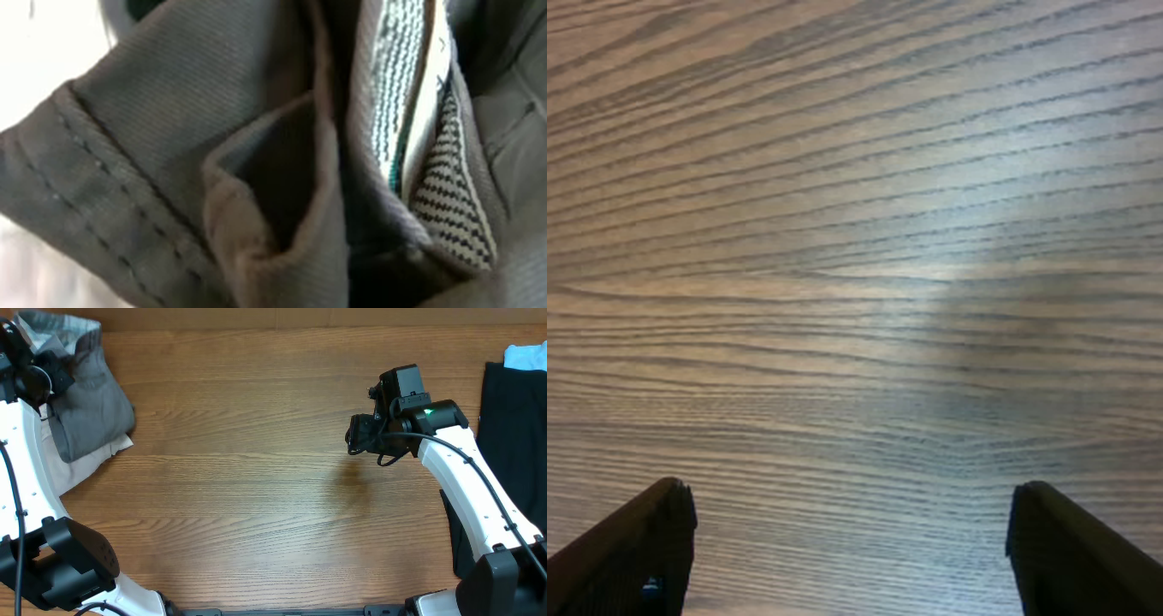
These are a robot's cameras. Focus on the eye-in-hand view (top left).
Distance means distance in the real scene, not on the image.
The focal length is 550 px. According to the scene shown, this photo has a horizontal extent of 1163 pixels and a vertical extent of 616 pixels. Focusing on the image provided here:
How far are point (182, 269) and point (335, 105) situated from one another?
0.03m

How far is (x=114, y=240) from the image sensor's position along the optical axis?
0.275ft

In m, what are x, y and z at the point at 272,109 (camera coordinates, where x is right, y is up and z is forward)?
(0.000, 0.007, 0.083)

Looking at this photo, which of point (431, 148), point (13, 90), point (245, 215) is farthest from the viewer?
point (13, 90)

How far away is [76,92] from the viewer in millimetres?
76

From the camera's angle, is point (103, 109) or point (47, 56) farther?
point (47, 56)

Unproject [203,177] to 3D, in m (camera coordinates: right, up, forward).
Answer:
(-0.010, -0.003, 0.082)

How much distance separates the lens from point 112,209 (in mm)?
82

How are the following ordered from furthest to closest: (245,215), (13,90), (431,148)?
(13,90)
(431,148)
(245,215)

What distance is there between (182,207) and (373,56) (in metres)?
0.04

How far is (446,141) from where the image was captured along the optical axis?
0.322ft

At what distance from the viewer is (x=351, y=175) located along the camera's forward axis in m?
0.08

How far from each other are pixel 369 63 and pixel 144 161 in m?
0.04

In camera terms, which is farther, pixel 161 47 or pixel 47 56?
pixel 47 56

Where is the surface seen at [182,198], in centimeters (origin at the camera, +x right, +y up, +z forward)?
(-1.3, -0.6, 8.3)

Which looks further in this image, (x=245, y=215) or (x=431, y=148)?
(x=431, y=148)

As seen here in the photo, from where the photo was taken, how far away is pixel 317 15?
0.275 feet

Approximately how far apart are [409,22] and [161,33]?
0.127ft

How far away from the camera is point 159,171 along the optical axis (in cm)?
8.1

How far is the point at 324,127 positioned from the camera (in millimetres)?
79

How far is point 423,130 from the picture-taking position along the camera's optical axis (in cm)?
9.4

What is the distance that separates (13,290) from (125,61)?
27.0cm
